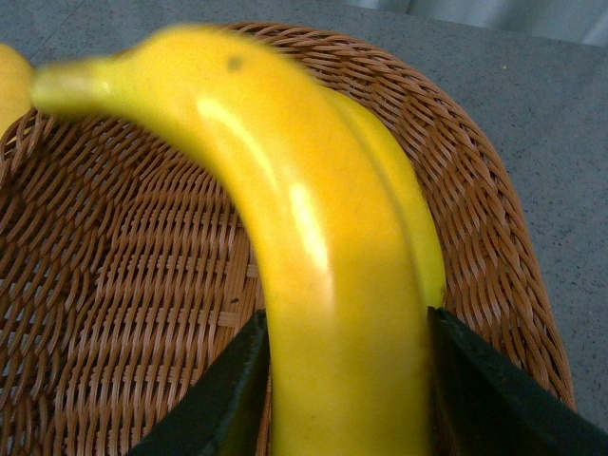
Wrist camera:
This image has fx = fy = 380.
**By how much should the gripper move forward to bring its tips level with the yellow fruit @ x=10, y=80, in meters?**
approx. 0.185 m

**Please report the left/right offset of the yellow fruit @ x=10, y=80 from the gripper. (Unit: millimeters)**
left: 201 mm

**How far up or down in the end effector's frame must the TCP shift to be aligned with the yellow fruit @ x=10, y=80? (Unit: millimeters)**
up: 33 mm

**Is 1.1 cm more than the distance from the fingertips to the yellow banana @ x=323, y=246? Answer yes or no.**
no

